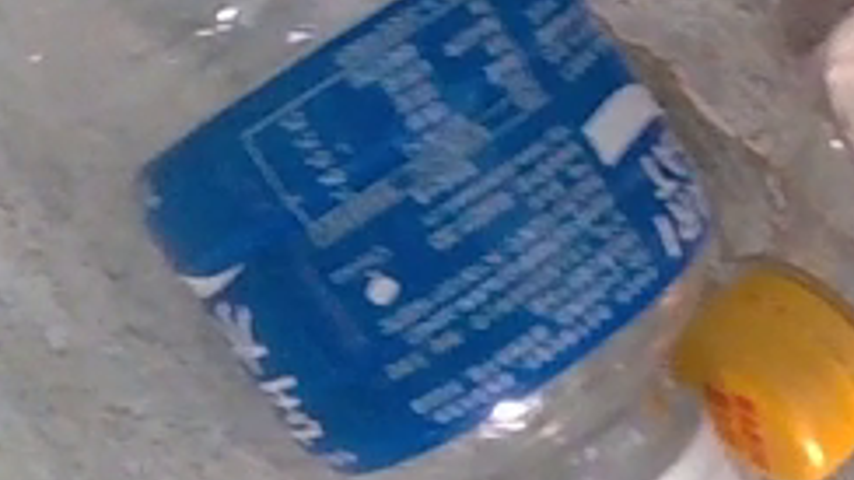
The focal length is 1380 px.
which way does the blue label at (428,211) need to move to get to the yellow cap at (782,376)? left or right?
Right
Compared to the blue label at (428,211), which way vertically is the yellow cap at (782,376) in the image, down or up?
Down
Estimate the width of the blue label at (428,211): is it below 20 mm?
No
